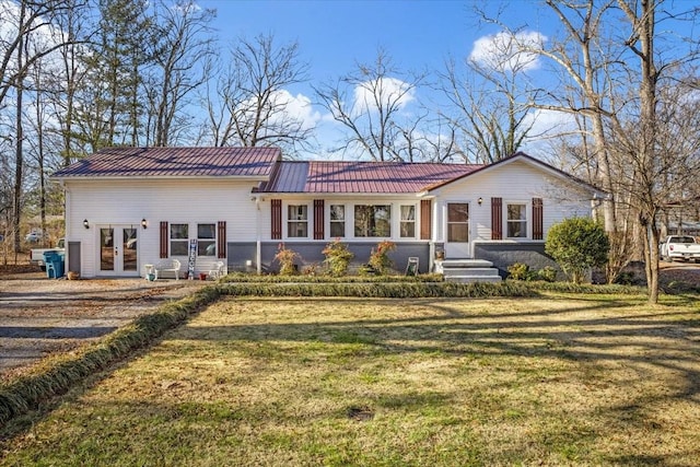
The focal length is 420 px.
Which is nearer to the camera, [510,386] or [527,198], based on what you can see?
[510,386]

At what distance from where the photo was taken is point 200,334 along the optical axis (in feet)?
24.4

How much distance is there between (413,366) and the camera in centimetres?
568

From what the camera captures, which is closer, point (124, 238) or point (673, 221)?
point (673, 221)

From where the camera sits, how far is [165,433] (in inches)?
147

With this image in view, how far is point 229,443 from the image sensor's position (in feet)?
11.7

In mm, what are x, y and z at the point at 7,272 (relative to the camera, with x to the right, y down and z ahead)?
(-13587, 1560, 16594)

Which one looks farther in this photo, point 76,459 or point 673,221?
point 673,221

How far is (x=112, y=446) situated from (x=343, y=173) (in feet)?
48.0

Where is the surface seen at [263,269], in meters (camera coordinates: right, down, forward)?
(-3.15, 1.31, 15.15)

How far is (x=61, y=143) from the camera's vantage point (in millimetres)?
22406

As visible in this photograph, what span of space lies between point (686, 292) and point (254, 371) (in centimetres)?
1282

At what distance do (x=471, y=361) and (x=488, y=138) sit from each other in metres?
27.3

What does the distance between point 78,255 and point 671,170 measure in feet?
58.8

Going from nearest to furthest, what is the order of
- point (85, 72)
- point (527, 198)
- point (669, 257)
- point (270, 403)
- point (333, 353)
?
point (270, 403), point (333, 353), point (527, 198), point (85, 72), point (669, 257)

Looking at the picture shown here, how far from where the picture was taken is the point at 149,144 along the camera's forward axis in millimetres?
26625

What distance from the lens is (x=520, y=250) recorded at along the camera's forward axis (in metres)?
14.8

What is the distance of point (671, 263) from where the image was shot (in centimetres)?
2366

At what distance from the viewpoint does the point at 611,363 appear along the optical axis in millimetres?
5891

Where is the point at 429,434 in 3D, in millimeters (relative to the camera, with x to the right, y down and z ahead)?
(712, 1807, 3760)

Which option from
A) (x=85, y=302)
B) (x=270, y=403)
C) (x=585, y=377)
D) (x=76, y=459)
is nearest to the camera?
(x=76, y=459)

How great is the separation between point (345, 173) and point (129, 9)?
575 inches

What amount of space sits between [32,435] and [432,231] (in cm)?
1316
